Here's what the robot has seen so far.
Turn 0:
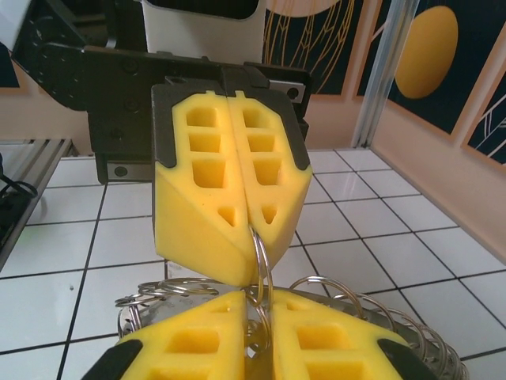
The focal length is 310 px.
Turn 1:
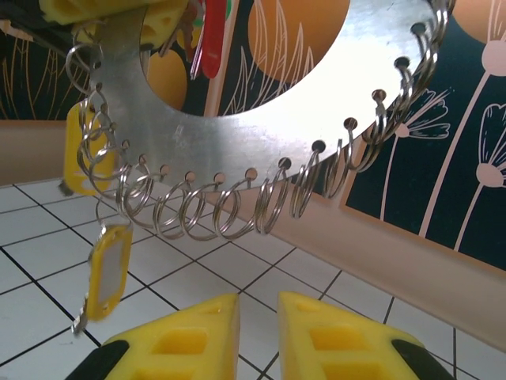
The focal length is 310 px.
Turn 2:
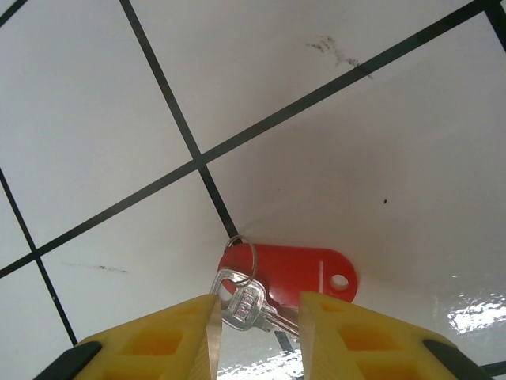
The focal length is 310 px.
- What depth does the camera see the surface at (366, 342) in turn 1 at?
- Close to 0.063 metres.
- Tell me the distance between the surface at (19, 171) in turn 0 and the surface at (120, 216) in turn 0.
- About 0.243 metres, straight-line.
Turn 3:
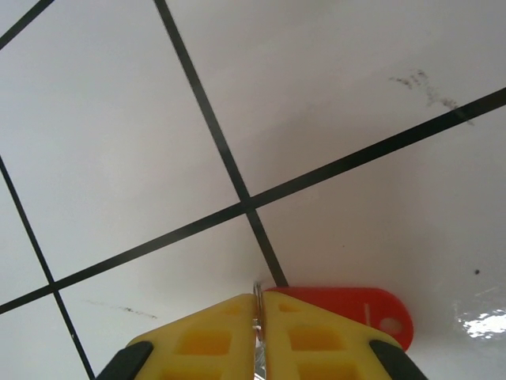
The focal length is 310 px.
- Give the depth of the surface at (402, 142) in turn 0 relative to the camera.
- Roughly 0.731 metres from the viewpoint.
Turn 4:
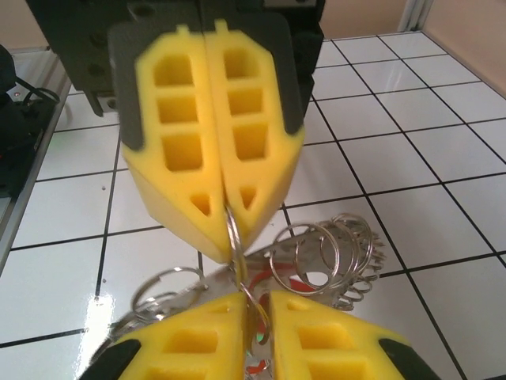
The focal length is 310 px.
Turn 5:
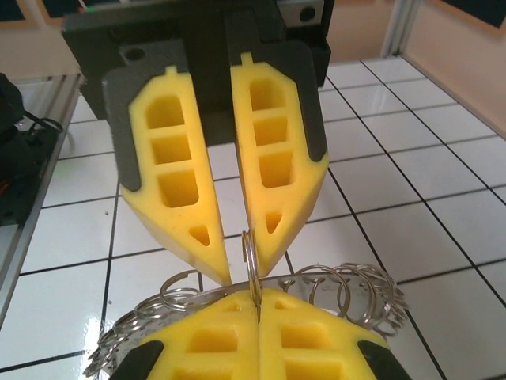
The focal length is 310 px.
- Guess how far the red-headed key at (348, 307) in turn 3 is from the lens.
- 0.094 metres, roughly.
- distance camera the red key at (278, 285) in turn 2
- Roughly 0.109 metres.
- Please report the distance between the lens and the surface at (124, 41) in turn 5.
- I'd estimate 0.103 metres.
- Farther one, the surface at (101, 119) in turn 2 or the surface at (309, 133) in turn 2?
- Probably the surface at (101, 119) in turn 2.
